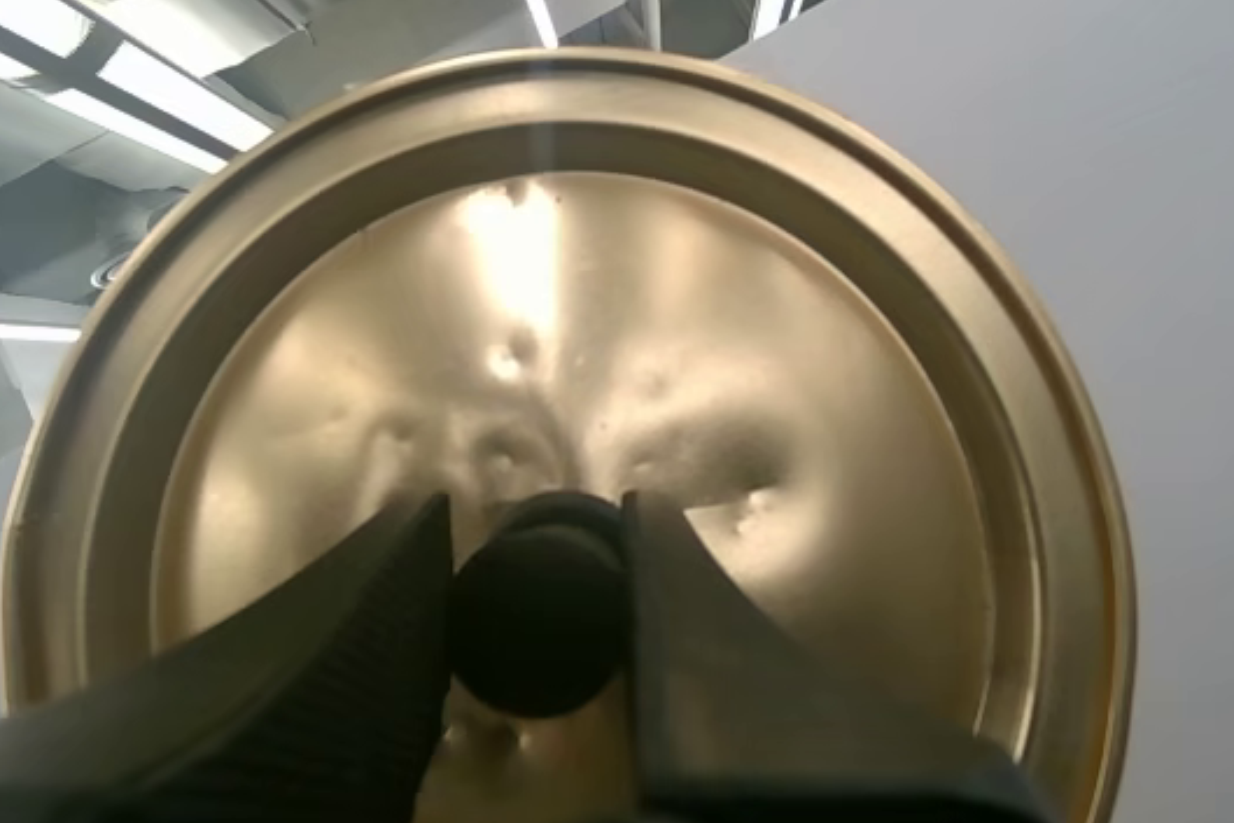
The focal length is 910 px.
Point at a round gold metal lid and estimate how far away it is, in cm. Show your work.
Pixel: (512, 278)
Edges: (82, 344), (1115, 488)
Size in the image = √((1115 − 82)² + (488 − 344)²) = 1043 px
True size ≈ 16.1 cm
Distance from the camera = focal length × true size ÷ size in the image = 910 × 16.1 ÷ 1043 = 14.0 cm
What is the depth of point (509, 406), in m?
0.14
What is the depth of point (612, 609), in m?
0.12
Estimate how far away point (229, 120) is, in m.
2.23
